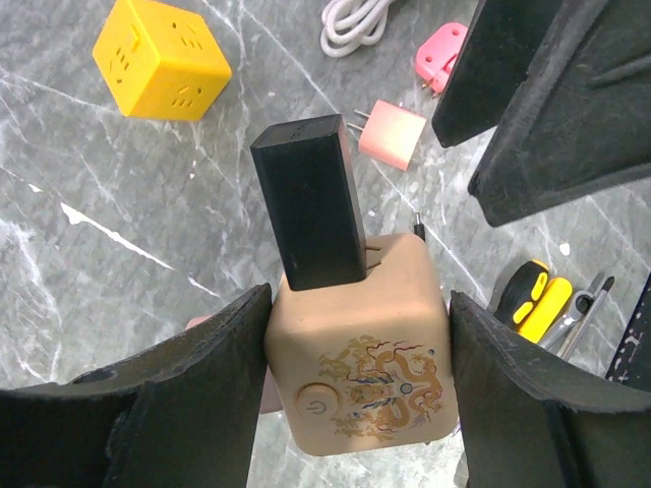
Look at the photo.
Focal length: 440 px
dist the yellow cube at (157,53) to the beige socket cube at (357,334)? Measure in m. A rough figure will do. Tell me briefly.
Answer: 0.25 m or so.
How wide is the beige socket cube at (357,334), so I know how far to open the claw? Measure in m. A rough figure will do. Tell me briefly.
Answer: About 0.05 m, judging by the image.
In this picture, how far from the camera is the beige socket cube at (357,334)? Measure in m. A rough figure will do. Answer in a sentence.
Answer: The depth is 0.13 m.
